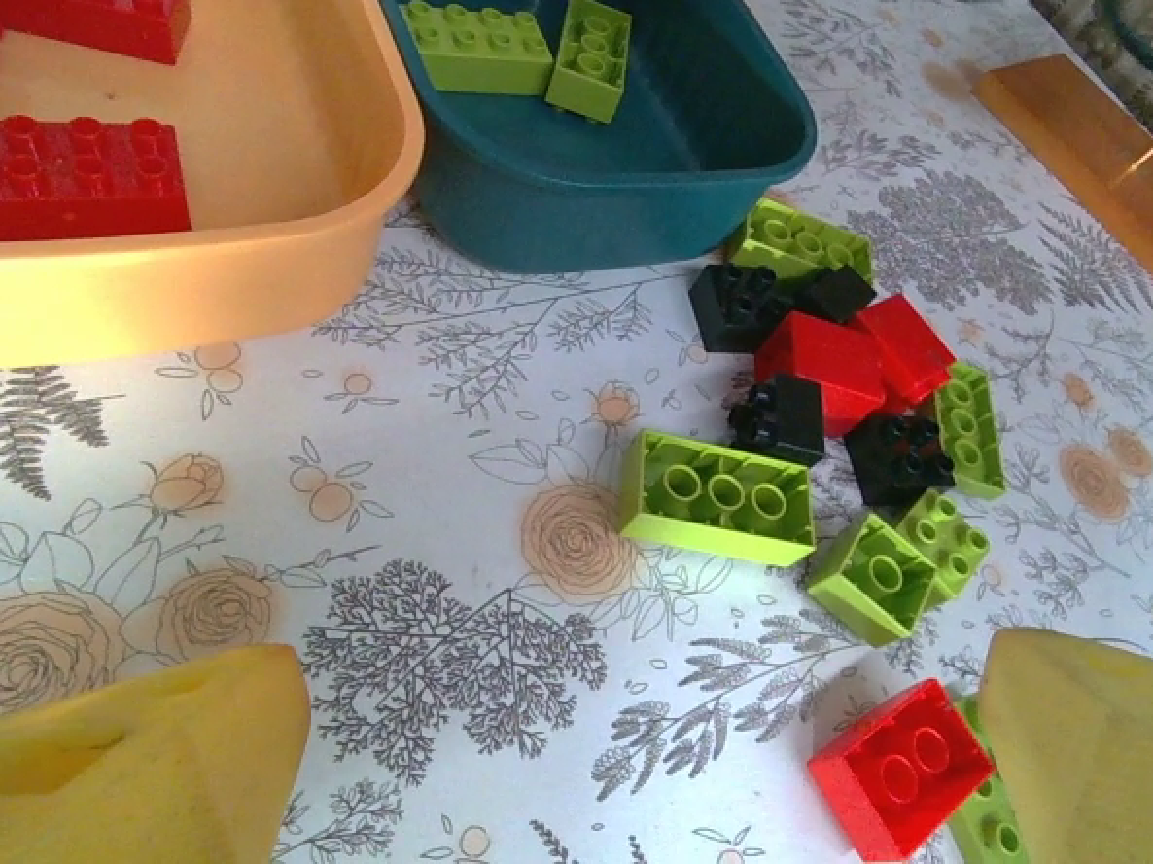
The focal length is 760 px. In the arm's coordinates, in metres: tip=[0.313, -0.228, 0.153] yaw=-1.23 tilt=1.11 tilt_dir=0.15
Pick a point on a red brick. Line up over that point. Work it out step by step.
Red brick: pixel (899, 769)
Spot straight below the gripper: (459, 812)
Gap right in the picture ≈ 0.125 m
Gap up in the picture ≈ 0.013 m
Picture right, in the arm's axes = (cos(yaw), sin(yaw)) = (cos(-1.23), sin(-1.23)) = (0.334, -0.942)
Picture up, in the arm's axes = (-sin(yaw), cos(yaw)) = (0.942, 0.334)
Move = gap right × picture right + gap up × picture up = 0.125 × (0.334, -0.942) + 0.013 × (0.942, 0.334) = (0.054, -0.113) m
New position = tip + move = (0.313, -0.228) + (0.054, -0.113) = (0.367, -0.341) m
Distance to move = √(0.054² + (-0.113)²) = 0.125 m
Lined up already (within 0.02 m)? 0.125 ≥ 0.02, so no
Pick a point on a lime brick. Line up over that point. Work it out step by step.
Lime brick: pixel (718, 495)
Spot straight below the gripper: (459, 812)
Gap right in the picture ≈ 0.075 m
Gap up in the picture ≈ 0.099 m
Picture right, in the arm's axes = (cos(yaw), sin(yaw)) = (cos(-1.23), sin(-1.23)) = (0.334, -0.942)
Picture up, in the arm's axes = (-sin(yaw), cos(yaw)) = (0.942, 0.334)
Move = gap right × picture right + gap up × picture up = 0.075 × (0.334, -0.942) + 0.099 × (0.942, 0.334) = (0.118, -0.038) m
New position = tip + move = (0.313, -0.228) + (0.118, -0.038) = (0.431, -0.266) m
Distance to move = √(0.118² + (-0.038)²) = 0.124 m
Lined up already (within 0.02 m)? 0.124 ≥ 0.02, so no
